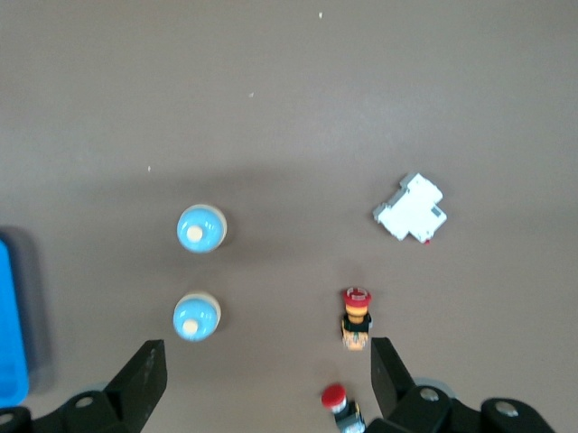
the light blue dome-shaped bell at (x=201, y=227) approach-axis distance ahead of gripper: 0.275 m
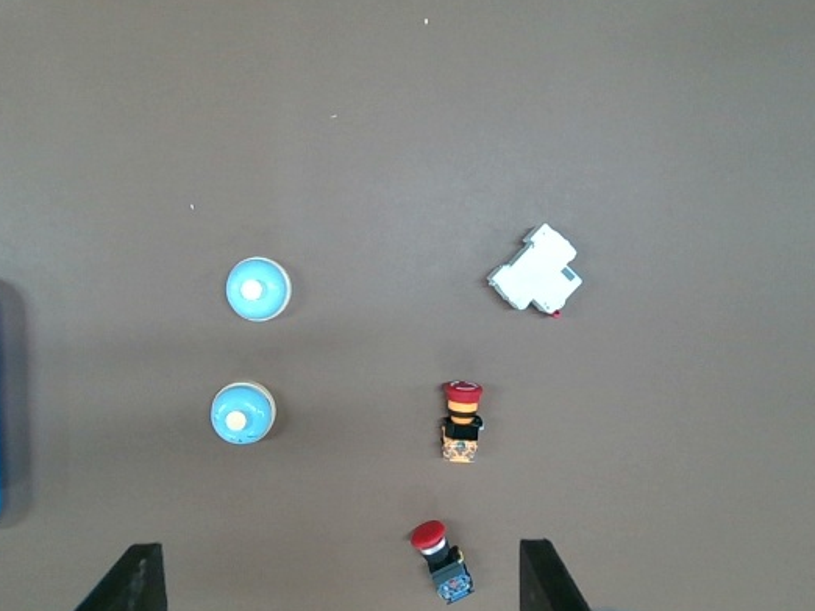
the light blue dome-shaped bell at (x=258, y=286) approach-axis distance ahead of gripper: 0.414 m
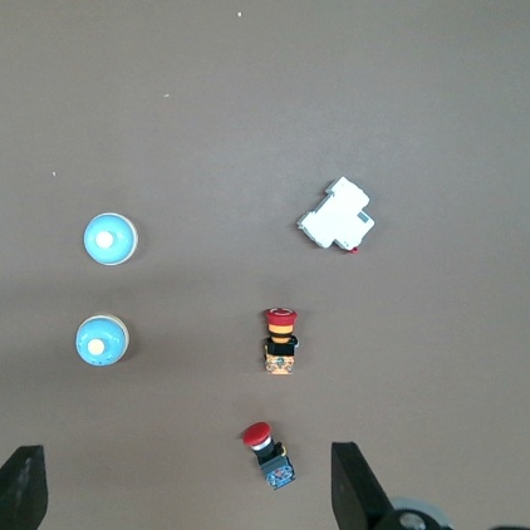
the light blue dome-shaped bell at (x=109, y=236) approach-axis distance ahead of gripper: 0.405 m
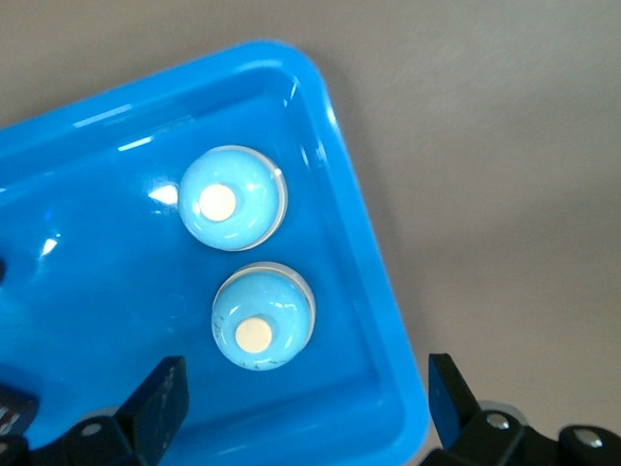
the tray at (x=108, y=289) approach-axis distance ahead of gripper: 0.107 m
